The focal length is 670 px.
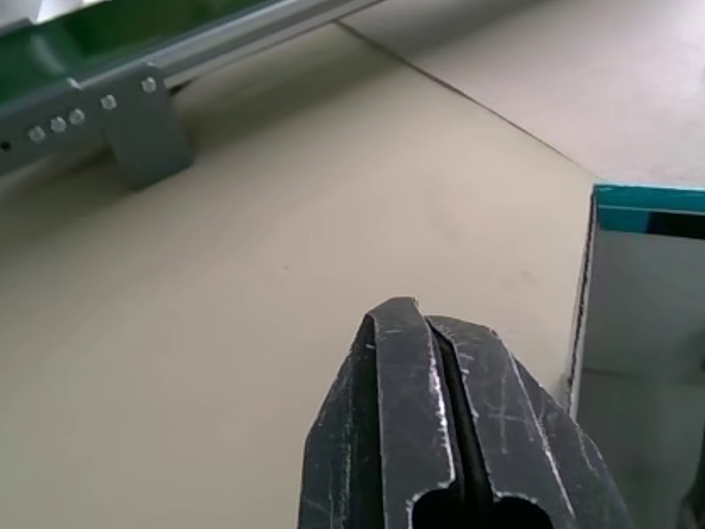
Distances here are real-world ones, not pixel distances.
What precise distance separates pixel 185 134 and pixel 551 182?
0.675 feet

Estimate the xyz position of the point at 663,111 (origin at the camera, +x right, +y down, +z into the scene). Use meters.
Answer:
(0.175, -0.087, 0.375)

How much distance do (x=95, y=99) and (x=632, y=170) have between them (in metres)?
0.277

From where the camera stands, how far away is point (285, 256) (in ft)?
1.107

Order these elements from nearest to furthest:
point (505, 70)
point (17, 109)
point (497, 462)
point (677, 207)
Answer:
point (497, 462) < point (677, 207) < point (17, 109) < point (505, 70)

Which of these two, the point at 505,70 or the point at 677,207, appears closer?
the point at 677,207

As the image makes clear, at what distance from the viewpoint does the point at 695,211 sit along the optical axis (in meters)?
0.148

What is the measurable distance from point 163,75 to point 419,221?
156 mm

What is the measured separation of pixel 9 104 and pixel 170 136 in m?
0.082

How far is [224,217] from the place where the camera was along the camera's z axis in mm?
369

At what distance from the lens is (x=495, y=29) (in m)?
0.471

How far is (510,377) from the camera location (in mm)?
73

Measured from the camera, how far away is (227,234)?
35.7 centimetres

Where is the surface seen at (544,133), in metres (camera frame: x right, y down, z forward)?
(0.109, -0.074, 0.378)

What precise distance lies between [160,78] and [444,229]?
0.555 feet

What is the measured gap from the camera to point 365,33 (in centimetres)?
49.5

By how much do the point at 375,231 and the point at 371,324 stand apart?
26.0cm

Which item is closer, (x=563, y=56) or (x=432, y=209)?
(x=432, y=209)

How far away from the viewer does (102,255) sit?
361mm

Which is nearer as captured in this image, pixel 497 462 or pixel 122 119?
pixel 497 462

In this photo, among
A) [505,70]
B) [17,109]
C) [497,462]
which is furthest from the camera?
[505,70]

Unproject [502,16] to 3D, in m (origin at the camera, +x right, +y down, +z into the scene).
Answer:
(0.108, -0.177, 0.484)

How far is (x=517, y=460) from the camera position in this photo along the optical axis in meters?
0.063
